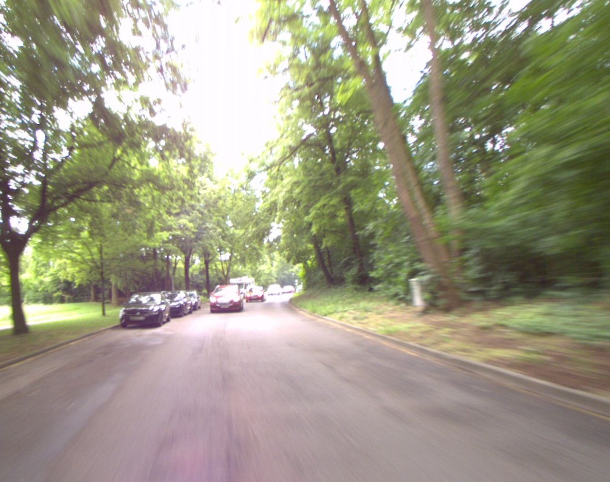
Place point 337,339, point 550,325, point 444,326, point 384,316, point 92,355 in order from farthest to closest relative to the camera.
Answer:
point 384,316, point 337,339, point 444,326, point 92,355, point 550,325

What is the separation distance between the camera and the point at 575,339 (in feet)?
26.2

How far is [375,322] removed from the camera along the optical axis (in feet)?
49.4

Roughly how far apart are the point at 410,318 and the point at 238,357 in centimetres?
634

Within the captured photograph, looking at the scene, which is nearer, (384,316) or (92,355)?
(92,355)

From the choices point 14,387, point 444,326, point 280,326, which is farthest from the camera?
point 280,326

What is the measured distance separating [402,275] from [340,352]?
533 centimetres

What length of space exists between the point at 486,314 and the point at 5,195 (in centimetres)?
1500

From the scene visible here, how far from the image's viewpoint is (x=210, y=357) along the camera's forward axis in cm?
1016

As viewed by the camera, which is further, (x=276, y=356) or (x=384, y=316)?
(x=384, y=316)

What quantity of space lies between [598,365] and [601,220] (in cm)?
236

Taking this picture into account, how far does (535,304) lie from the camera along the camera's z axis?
1189 centimetres

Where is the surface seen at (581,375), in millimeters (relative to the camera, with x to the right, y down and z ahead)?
(3510, 1848, 6711)

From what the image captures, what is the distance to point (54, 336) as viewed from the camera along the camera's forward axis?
13.2 m

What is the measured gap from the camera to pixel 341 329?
15.3 m

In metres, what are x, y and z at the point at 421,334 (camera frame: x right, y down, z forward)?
(2.62, 2.31, 11.29)

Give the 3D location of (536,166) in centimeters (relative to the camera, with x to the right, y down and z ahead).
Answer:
(353, -112, 840)

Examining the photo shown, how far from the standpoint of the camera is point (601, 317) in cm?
875

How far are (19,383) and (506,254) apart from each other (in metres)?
11.0

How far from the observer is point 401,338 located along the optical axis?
1139 cm

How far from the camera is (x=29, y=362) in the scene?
865 centimetres

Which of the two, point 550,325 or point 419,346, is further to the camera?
point 419,346

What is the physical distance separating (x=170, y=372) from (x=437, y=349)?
17.9 ft
